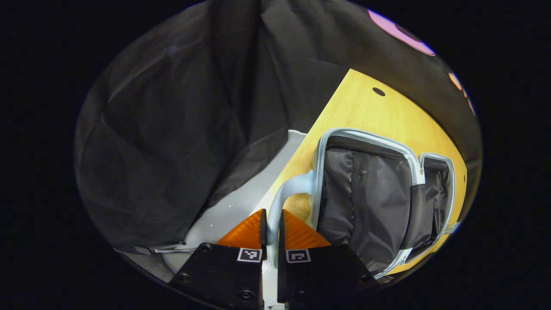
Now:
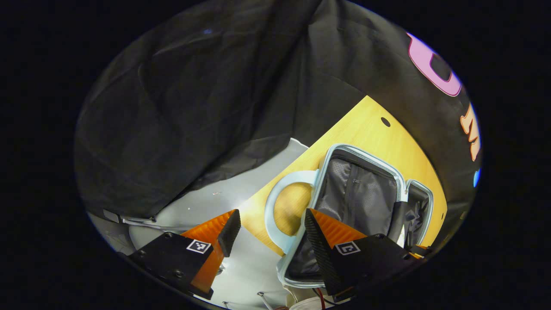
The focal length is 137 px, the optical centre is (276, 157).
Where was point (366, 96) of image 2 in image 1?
[350, 70]
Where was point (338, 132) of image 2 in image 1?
[330, 116]
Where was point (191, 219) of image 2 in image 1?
[217, 234]
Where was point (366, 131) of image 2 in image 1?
[361, 108]
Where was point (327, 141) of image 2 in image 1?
[320, 130]
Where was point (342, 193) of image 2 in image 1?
[347, 191]
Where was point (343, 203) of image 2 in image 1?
[352, 205]
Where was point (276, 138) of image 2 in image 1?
[273, 136]
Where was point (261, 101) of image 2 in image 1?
[242, 104]
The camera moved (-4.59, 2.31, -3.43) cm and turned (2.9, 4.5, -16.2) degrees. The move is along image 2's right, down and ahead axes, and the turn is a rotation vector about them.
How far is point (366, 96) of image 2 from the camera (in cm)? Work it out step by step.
Match in image 1: (350, 70)
Lens distortion: too large to triangulate
Depth: about 50.2 cm
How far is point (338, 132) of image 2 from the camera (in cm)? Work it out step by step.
Match in image 1: (330, 116)
Lens distortion: too large to triangulate
Depth: about 34.3 cm
